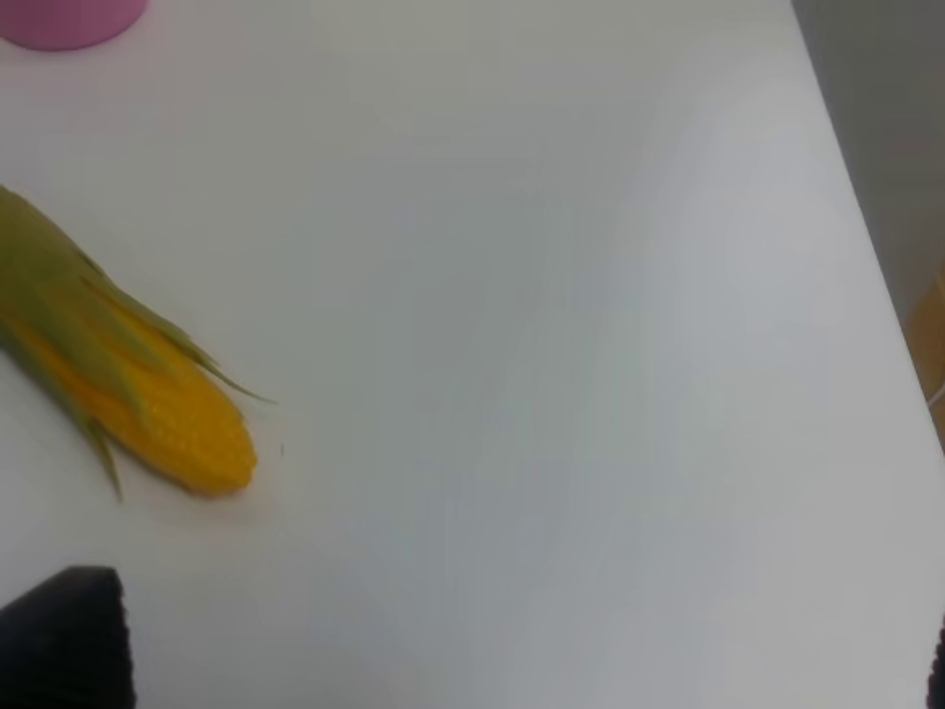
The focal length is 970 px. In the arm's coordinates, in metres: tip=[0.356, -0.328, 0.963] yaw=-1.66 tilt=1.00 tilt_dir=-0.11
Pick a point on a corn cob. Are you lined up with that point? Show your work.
Corn cob: at (123, 390)
Where the gripper would land if lowered straight down: below the image
Offset right in the image ≈ -0.150 m
Offset up in the image ≈ 0.176 m
Image right, in the arm's axes = (cos(yaw), sin(yaw)) = (cos(-1.66), sin(-1.66)) = (-0.089, -0.996)
Image up, in the arm's axes = (-sin(yaw), cos(yaw)) = (0.996, -0.089)
Move = offset right × image right + offset up × image up = -0.150 × (-0.089, -0.996) + 0.176 × (0.996, -0.089) = (0.189, 0.134) m
New position = tip + move = (0.356, -0.328) + (0.189, 0.134) = (0.545, -0.194) m
Length of the move = √(0.189² + 0.134²) = 0.232 m
Lined up (within 0.02 m)? 0.232 ≥ 0.02, so no
